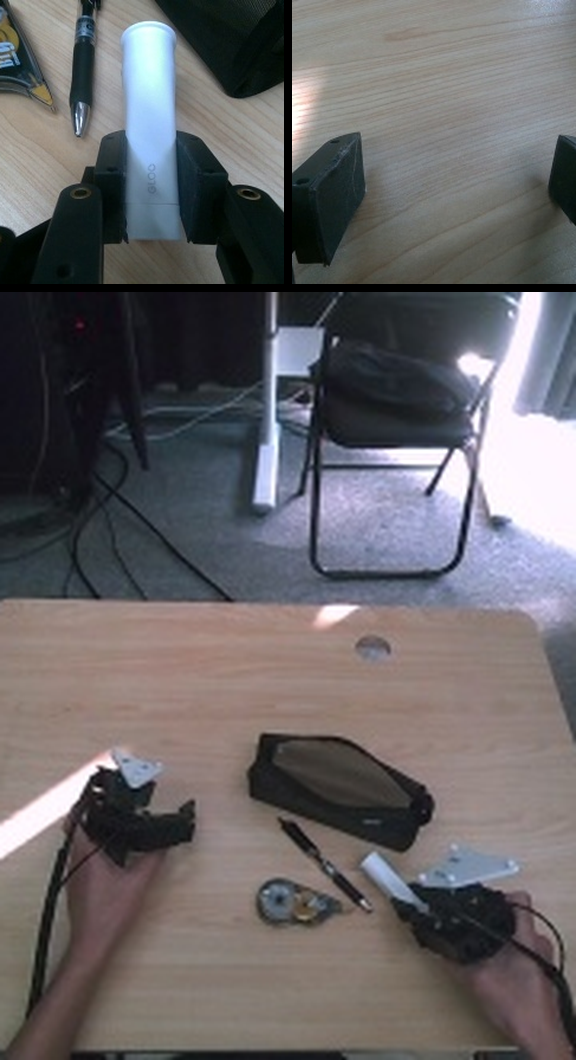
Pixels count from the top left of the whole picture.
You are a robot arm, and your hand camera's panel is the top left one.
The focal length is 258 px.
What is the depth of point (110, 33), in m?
0.157
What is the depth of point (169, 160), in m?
0.093
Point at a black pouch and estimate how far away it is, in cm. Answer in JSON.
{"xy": [258, 41], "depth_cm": 10.5}
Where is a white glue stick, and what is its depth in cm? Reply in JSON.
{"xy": [148, 111], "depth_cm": 9.6}
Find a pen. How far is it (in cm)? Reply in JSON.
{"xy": [84, 65], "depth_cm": 13.5}
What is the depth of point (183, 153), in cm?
8.9
